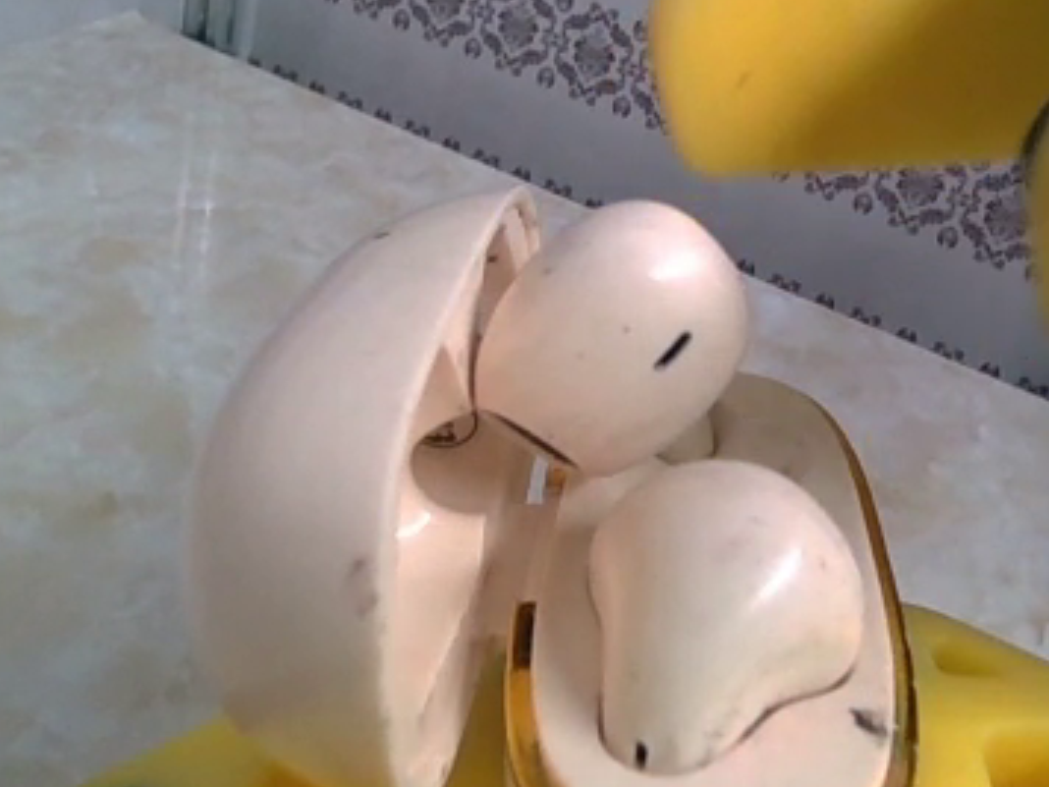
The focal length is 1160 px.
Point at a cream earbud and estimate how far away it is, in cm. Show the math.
Position in the image: (723, 573)
Edges: (599, 624), (861, 603)
Size in the image = √((861 - 599)² + (624 - 603)²) = 263 px
Real size ≈ 1.6 cm
Depth = focal length × real size / size in the image = 1160 × 1.6 / 263 = 7.1 cm
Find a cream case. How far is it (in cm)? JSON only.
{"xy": [384, 537], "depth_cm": 6.2}
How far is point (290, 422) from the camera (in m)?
0.07
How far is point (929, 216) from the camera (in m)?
0.75
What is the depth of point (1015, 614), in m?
0.51
